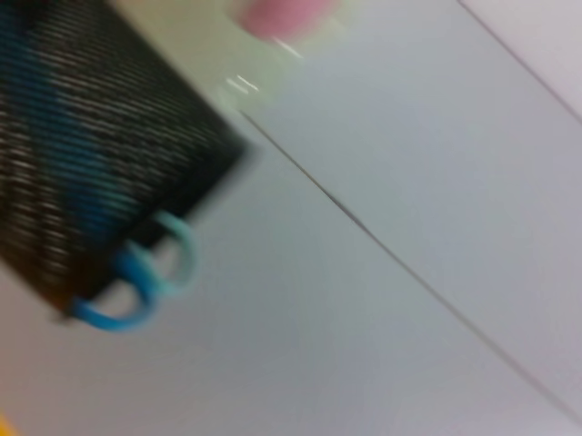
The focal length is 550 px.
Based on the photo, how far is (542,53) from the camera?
0.735 metres

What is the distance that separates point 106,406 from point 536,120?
58.8 centimetres

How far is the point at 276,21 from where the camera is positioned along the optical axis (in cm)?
30.0

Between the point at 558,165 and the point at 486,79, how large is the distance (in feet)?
0.445

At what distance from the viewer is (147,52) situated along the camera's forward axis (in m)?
0.166

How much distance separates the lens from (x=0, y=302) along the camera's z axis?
1.185 ft

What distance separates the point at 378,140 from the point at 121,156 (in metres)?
0.422

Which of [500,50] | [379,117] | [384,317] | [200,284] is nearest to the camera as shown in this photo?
[200,284]

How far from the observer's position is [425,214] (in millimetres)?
524

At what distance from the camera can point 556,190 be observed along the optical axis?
63.8cm

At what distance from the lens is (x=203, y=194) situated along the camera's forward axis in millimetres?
148

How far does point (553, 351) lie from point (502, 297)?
0.224 ft

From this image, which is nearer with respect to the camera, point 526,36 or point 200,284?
point 200,284

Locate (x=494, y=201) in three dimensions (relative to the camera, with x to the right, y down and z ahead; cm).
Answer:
(20.6, -1.9, 57.9)

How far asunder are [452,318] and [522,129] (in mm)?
302

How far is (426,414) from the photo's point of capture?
42.5 cm

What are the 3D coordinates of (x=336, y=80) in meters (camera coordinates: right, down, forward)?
(0.039, -0.140, 0.556)

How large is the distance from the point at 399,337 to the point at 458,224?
14.9cm

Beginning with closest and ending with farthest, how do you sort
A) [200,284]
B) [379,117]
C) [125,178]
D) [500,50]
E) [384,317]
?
1. [125,178]
2. [200,284]
3. [384,317]
4. [379,117]
5. [500,50]

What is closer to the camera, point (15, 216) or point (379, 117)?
point (15, 216)

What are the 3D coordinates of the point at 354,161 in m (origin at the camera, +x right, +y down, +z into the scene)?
(0.054, -0.055, 0.514)

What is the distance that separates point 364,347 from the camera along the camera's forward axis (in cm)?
42.6

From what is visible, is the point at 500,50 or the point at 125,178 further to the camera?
the point at 500,50
